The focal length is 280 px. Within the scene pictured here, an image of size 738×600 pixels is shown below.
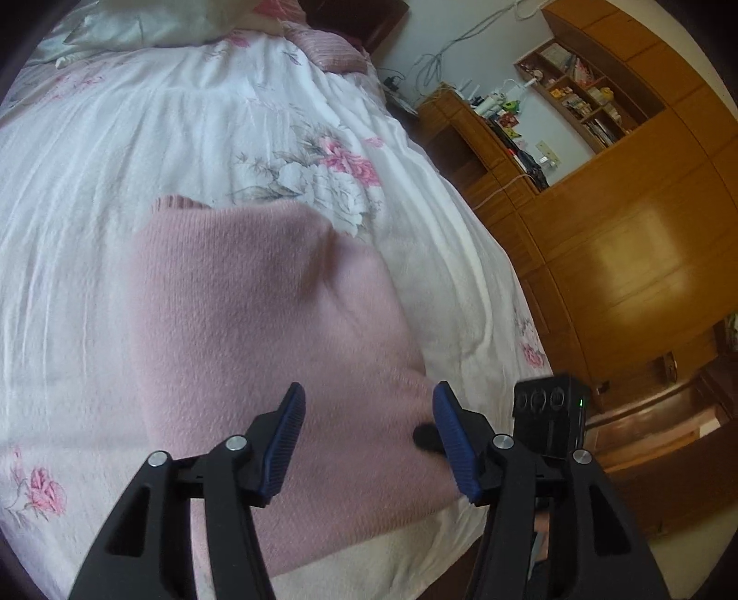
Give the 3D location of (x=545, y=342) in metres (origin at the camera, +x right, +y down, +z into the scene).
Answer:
(1.049, 0.172, 1.443)

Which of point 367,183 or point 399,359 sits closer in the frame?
point 399,359

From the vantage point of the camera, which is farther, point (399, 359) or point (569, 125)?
point (569, 125)

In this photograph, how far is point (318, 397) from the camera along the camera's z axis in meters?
0.169

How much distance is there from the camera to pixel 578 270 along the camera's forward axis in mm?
1248

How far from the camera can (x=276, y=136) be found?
13.14 inches

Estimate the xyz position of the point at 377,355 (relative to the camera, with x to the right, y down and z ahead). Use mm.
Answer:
(6, 32, 217)

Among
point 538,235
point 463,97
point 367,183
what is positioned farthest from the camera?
point 463,97

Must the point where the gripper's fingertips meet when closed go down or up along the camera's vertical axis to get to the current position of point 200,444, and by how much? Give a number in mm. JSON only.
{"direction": "down", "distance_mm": 32}

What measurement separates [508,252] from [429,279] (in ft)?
4.636

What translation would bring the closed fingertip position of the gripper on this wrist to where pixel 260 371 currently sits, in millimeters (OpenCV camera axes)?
(-62, -2, 21)

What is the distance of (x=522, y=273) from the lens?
1512mm

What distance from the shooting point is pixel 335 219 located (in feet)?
1.121

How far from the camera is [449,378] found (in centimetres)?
36.1

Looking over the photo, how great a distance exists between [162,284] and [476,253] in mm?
542

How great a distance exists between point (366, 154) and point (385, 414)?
466 mm

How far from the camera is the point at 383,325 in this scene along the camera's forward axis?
23.8 centimetres

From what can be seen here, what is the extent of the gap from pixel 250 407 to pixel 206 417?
2.5 centimetres

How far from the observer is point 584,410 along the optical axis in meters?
0.189

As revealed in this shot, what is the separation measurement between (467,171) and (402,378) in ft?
6.998

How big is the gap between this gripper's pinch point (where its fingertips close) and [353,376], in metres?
0.064

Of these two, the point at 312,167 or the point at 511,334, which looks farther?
the point at 511,334

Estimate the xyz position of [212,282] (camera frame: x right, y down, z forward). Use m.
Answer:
(-0.091, -0.018, 0.146)

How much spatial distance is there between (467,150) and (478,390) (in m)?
2.100

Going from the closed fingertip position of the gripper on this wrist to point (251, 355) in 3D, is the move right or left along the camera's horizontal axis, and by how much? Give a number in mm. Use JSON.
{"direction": "left", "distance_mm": 67}

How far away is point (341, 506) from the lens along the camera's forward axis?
0.458ft

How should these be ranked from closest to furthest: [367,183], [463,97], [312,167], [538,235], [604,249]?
[312,167], [367,183], [604,249], [538,235], [463,97]
